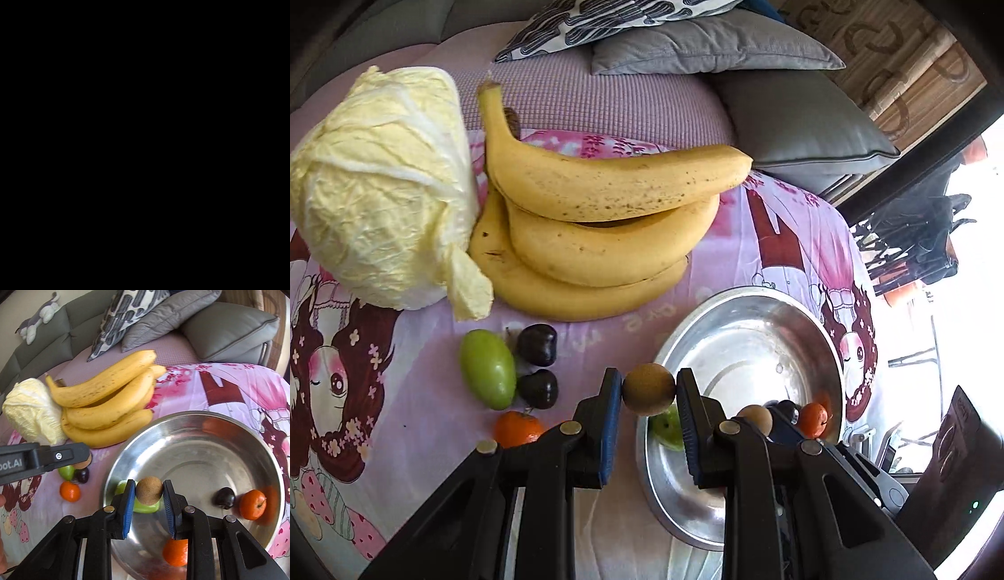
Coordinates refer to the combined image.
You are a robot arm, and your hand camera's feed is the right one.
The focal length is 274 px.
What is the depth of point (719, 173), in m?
0.161
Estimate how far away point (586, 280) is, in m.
0.165
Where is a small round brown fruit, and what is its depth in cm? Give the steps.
Pixel: (648, 389)
Edge pixels: (648, 362), (648, 417)
Span in the image = 417 - 362 = 55 px
True span: about 2.5 cm
Depth = focal length * true span / span in the image = 274 * 2.5 / 55 = 12.5 cm
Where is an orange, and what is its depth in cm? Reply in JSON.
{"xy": [516, 429], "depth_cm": 14.4}
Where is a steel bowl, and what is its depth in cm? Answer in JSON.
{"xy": [740, 312], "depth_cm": 23.4}
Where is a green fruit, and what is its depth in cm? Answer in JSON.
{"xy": [486, 368], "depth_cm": 14.5}
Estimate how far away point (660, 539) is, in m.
0.165
